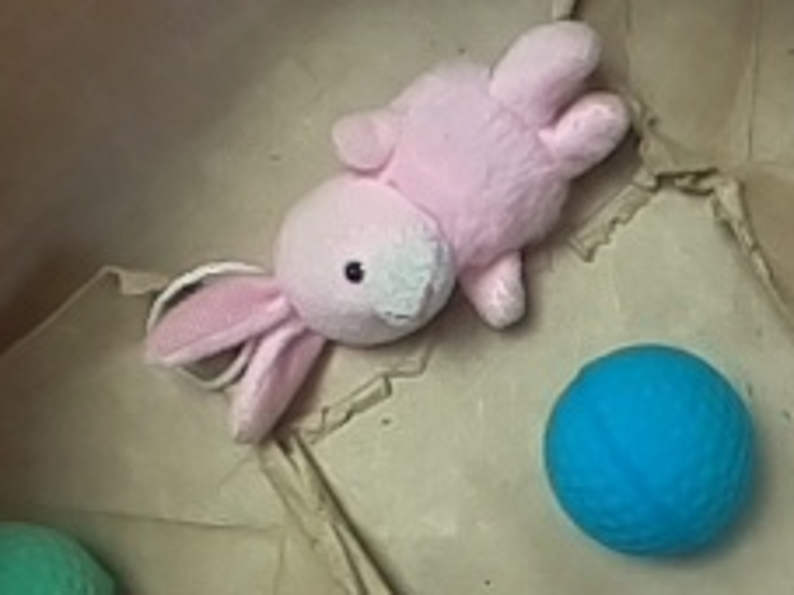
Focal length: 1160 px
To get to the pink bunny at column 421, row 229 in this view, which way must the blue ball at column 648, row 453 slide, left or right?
Left
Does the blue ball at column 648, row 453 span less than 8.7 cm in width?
Yes
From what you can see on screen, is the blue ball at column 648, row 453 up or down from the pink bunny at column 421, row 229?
Down
